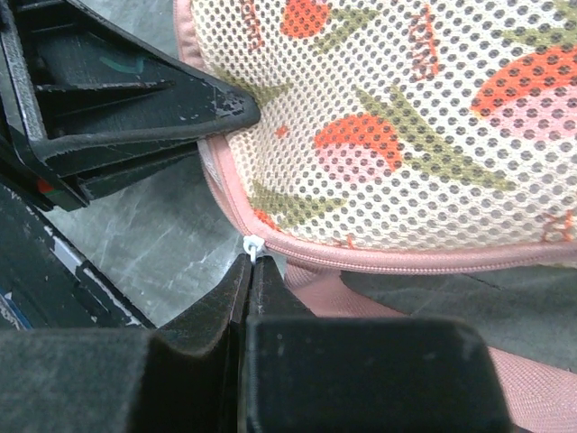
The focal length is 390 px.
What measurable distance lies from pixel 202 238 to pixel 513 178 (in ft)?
0.47

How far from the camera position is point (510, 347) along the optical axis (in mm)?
132

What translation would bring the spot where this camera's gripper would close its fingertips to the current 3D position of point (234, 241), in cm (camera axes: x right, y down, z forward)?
(-1.4, -0.6, 3.7)

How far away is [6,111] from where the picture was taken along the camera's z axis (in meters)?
0.12

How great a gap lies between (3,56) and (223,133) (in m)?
0.08

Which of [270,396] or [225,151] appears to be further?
[225,151]

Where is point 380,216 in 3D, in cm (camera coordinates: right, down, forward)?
(2.4, 0.0, 10.5)

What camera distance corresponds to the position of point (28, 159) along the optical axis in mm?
123

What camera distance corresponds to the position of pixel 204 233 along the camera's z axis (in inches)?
7.67

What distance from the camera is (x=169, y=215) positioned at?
0.677 ft

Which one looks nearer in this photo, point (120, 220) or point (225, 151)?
point (225, 151)

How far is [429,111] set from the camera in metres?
0.10

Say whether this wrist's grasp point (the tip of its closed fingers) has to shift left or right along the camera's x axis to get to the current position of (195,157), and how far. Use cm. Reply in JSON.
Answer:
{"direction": "left", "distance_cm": 3.7}

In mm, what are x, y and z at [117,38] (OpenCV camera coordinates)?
(-67, -70, 149)

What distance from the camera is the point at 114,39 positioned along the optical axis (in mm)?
150

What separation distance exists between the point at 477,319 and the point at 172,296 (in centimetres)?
14.0

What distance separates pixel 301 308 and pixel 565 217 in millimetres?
63

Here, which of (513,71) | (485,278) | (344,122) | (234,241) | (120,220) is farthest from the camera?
(120,220)

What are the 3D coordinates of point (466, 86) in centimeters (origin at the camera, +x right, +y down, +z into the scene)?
(4.3, -3.2, 9.6)

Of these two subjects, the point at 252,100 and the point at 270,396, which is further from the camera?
the point at 252,100

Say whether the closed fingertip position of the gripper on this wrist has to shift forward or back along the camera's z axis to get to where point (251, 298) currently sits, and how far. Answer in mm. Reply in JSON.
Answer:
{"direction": "back", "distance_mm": 50}

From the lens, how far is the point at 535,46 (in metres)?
0.09

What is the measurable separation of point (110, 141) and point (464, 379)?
0.431 ft

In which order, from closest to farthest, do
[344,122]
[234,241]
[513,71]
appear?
[513,71] < [344,122] < [234,241]

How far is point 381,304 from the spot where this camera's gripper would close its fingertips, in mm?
51

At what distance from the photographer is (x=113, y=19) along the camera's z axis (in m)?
0.25

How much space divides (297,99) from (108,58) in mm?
79
